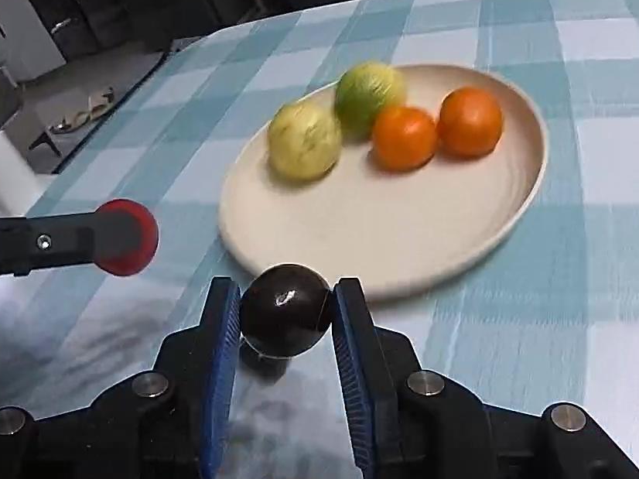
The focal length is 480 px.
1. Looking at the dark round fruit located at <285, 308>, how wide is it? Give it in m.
0.03 meters.
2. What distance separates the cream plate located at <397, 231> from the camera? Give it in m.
0.26 meters.
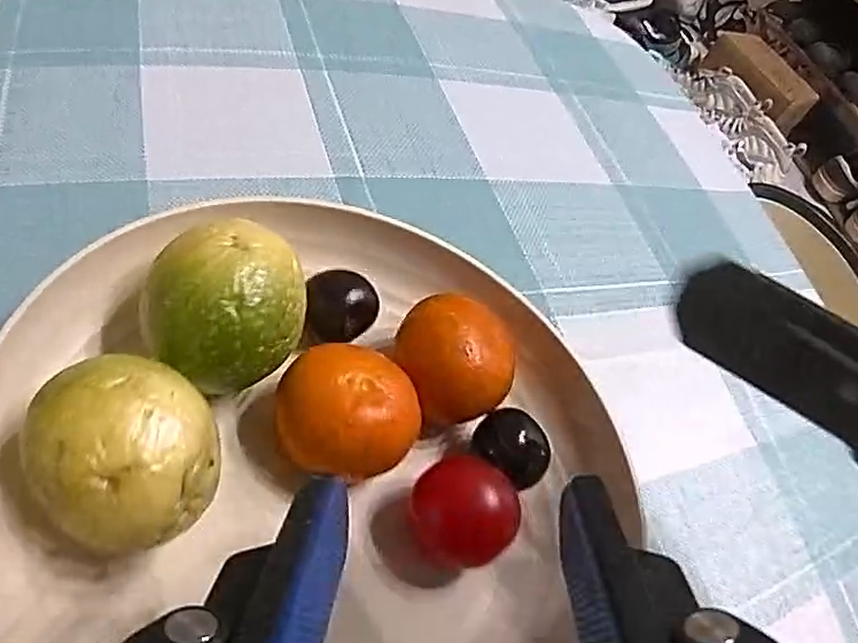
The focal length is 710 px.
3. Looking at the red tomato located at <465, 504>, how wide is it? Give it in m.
0.03 meters.
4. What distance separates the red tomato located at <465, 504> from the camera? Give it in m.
0.21 meters.
